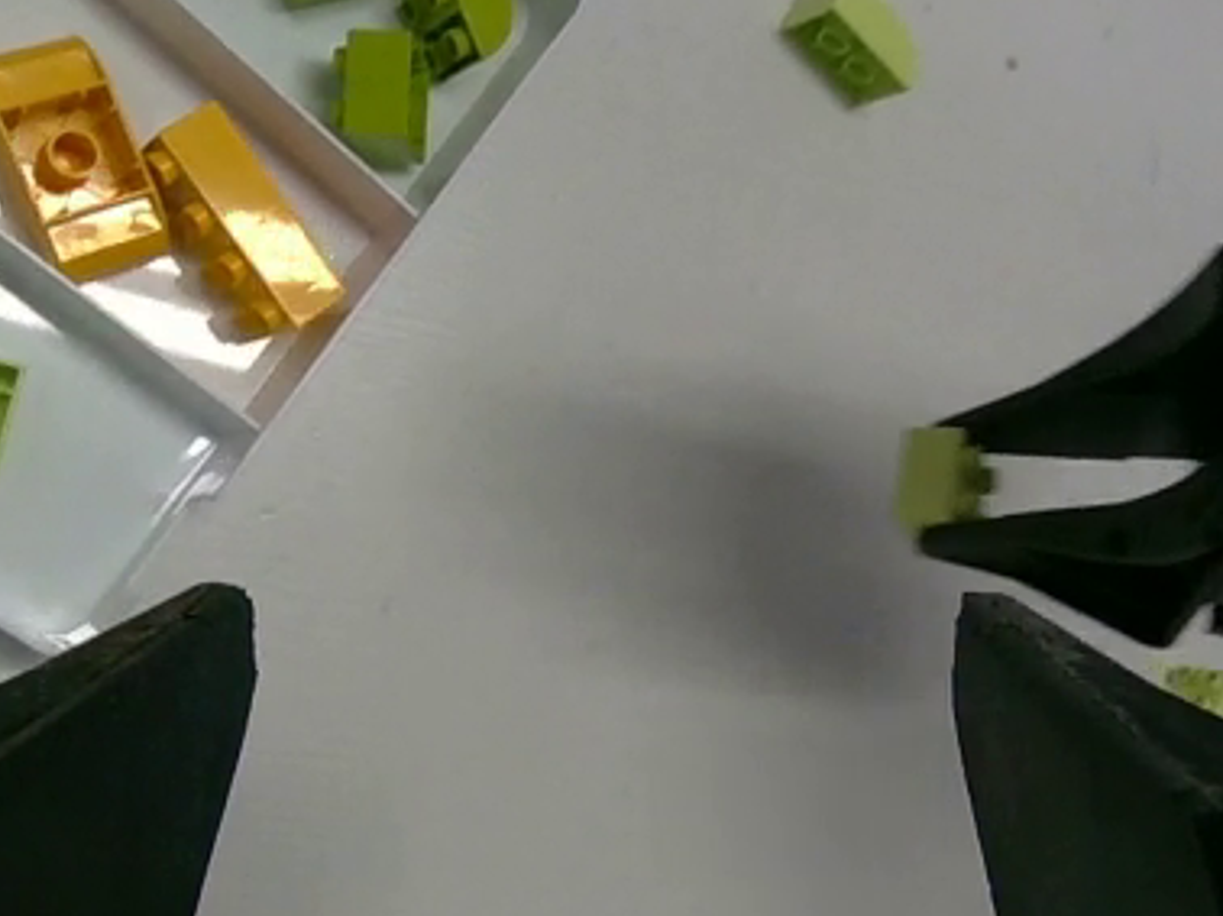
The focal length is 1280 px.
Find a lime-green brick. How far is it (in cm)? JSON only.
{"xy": [842, 24], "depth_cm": 48.4}
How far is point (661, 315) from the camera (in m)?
0.468
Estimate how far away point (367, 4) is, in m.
0.401
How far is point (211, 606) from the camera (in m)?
0.139
